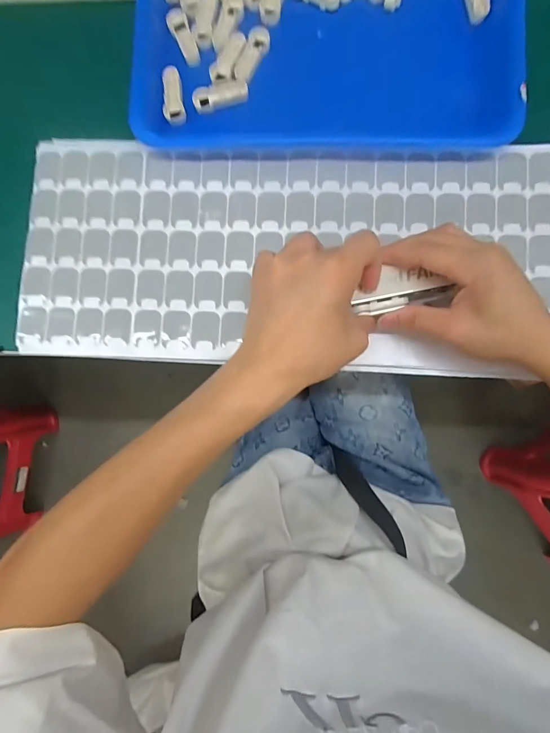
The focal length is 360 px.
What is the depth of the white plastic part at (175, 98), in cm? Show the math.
Endpoints: (168, 66), (176, 124)
True size ≈ 5.4 cm
Apparent size = √((176 − 168)² + (124 − 66)²) = 59 px
Distance = focal length × true size / apparent size = 360 × 5.4 / 59 = 32.9 cm
